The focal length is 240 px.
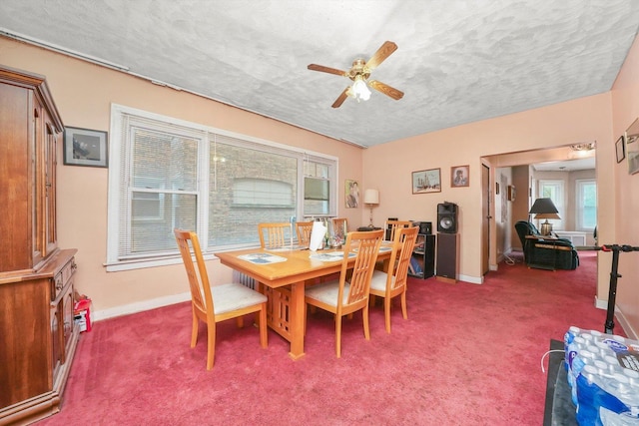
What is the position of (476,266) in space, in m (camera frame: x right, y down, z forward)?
(2.53, 0.87, 3.88)

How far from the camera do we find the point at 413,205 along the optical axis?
464 cm

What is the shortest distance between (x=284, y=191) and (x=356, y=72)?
91.7 inches

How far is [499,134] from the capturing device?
3654mm

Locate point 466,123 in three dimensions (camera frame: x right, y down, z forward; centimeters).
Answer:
(240, -146, 394)

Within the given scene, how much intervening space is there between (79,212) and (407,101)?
12.7 ft

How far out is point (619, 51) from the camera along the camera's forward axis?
7.07ft

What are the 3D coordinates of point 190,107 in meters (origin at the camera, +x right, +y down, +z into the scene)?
(-1.61, -1.32, 3.01)

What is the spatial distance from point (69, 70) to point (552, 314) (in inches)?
219

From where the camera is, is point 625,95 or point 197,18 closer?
point 197,18

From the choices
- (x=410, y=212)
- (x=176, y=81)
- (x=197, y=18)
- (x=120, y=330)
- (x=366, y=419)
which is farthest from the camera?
(x=410, y=212)

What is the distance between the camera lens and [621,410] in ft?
2.20

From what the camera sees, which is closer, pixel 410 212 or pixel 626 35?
pixel 626 35

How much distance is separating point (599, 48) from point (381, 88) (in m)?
1.90

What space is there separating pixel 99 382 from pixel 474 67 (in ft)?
13.3

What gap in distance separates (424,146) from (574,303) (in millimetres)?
3042

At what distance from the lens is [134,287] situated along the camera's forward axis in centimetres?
262

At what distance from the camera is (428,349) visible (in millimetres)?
1987

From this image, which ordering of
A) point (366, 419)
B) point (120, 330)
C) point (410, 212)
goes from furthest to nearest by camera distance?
point (410, 212)
point (120, 330)
point (366, 419)

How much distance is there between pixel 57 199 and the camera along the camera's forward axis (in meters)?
2.24

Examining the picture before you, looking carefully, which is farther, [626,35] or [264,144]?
[264,144]

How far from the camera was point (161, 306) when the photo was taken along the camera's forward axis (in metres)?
2.77

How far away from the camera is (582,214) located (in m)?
7.36
